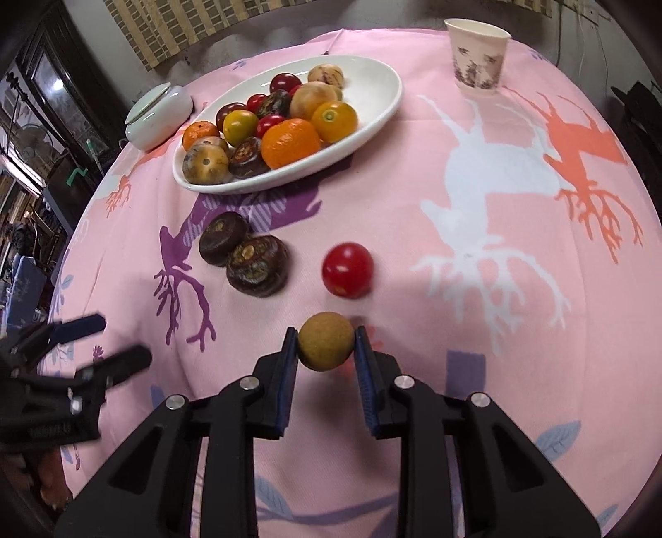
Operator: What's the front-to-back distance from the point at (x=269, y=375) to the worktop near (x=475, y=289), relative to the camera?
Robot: My estimate is 5 centimeters.
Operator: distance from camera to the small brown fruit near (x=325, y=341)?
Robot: 11 centimeters, roughly.
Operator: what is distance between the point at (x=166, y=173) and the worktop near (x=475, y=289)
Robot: Best guess: 35 centimeters.
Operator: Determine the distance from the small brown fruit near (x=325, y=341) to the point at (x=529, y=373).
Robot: Close to 12 centimeters.
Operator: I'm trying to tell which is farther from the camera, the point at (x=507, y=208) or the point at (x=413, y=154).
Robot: My answer is the point at (x=413, y=154).
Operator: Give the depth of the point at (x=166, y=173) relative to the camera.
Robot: 26 centimeters or so.
